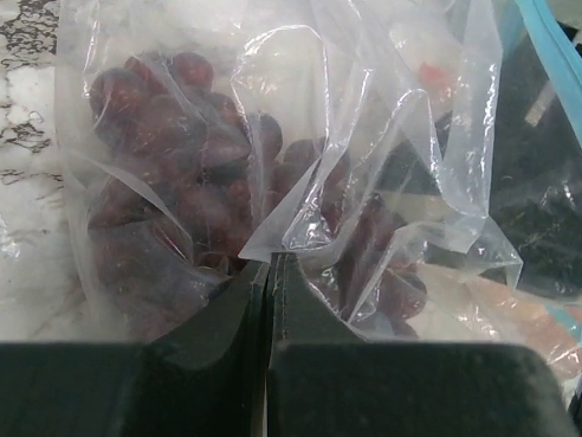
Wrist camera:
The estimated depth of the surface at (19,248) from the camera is 15.7 cm.
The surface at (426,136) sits 20.2 cm from the camera.
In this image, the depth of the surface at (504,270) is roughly 20.1 cm.
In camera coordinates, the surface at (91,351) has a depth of 3.4 cm.
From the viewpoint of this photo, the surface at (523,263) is 20.1 cm away.
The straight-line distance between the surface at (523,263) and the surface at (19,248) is 19.8 cm.
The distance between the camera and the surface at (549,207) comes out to 19.5 cm.
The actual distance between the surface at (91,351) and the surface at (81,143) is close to 16.1 cm.
